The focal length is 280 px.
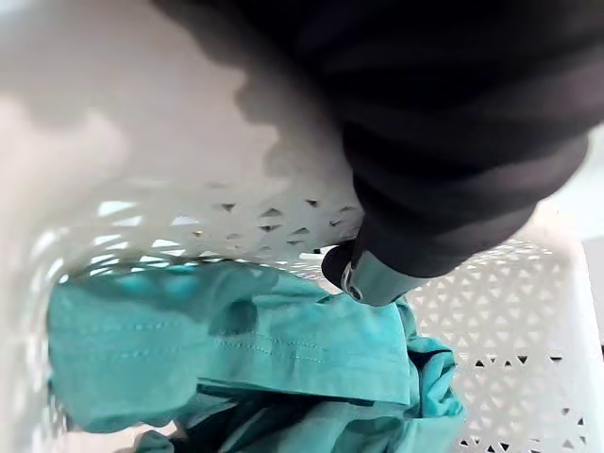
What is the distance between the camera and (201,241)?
105 millimetres

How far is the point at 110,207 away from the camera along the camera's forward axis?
75mm

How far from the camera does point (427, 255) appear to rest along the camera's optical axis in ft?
0.255

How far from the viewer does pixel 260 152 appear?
0.066 m

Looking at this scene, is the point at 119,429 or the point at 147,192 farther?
the point at 119,429

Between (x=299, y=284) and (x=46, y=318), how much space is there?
0.098m

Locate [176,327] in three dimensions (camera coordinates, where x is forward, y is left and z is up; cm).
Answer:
(11.9, 5.6, -3.8)

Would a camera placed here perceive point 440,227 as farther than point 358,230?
No

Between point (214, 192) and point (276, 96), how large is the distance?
0.032 meters

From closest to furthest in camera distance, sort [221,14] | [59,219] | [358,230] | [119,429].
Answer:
1. [221,14]
2. [59,219]
3. [358,230]
4. [119,429]

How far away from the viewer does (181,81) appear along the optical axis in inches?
2.01

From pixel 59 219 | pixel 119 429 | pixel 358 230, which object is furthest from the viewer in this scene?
pixel 119 429

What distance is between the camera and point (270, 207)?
87 mm

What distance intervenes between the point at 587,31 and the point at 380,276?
0.075m

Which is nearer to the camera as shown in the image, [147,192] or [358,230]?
[147,192]

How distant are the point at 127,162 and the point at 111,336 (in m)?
0.081

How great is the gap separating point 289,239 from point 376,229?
4.0cm

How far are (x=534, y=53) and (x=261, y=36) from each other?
4.1 cm

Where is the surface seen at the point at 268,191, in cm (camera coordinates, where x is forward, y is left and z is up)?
(7.8, 1.1, 1.2)

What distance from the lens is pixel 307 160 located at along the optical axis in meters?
0.069

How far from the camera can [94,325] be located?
0.106 m

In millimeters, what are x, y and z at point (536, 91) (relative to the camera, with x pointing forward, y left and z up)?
(40, -32, 20)

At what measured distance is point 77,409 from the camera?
107mm
